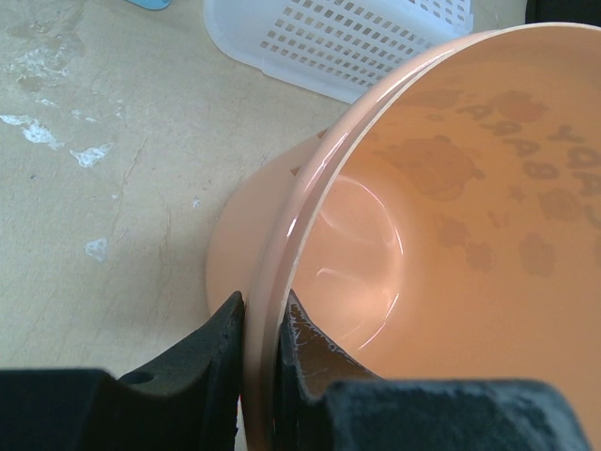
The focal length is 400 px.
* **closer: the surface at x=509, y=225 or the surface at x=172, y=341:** surface at x=509, y=225
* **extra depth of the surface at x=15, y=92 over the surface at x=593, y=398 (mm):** 64
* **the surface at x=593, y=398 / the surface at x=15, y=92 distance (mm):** 399
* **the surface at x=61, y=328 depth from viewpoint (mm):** 279
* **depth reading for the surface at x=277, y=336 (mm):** 105
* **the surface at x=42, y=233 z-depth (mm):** 277
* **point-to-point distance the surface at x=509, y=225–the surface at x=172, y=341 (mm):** 256
